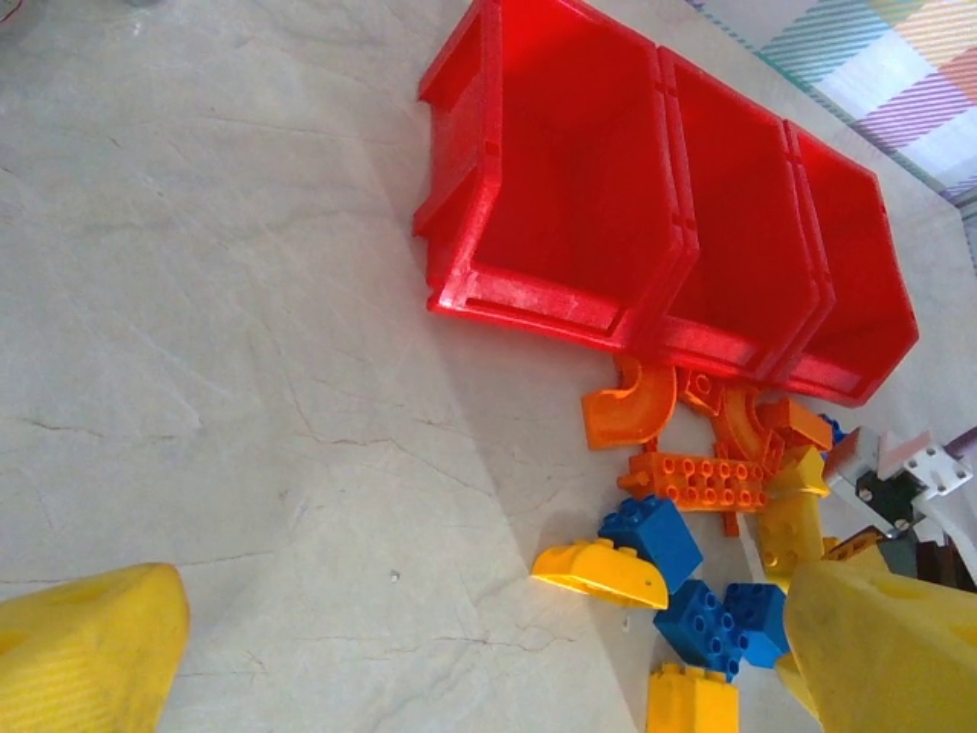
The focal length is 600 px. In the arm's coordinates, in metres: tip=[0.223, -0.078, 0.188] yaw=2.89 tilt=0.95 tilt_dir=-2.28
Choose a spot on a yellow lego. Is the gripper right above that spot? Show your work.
Yellow lego: at (591, 568)
Going straight down, the gripper lands at: (245, 596)
Gap right in the image: about 0.148 m
Gap up in the image: about 0.012 m
Image right, in the arm's axes = (cos(yaw), sin(yaw)) = (cos(2.89), sin(2.89)) = (-0.969, 0.249)
Image up, in the arm's axes = (-sin(yaw), cos(yaw)) = (-0.249, -0.969)
Move = gap right * image right + gap up * image up = 0.148 * (-0.969, 0.249) + 0.012 * (-0.249, -0.969) = (-0.146, 0.025) m
New position = tip + move = (0.223, -0.078) + (-0.146, 0.025) = (0.077, -0.053) m
Length of the move = sqrt((-0.146)^2 + 0.025^2) = 0.148 m
Lined up (within 0.02 m)? 0.148 >= 0.02, so no
